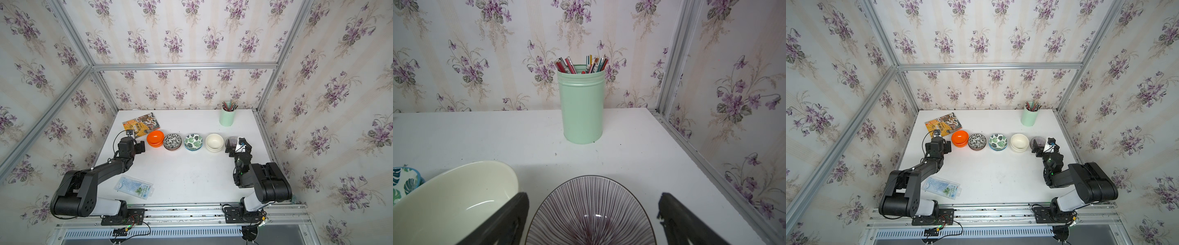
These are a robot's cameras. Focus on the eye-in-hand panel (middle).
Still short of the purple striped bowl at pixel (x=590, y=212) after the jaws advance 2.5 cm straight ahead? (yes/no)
Yes
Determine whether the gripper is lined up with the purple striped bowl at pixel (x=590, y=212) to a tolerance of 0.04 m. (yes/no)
No
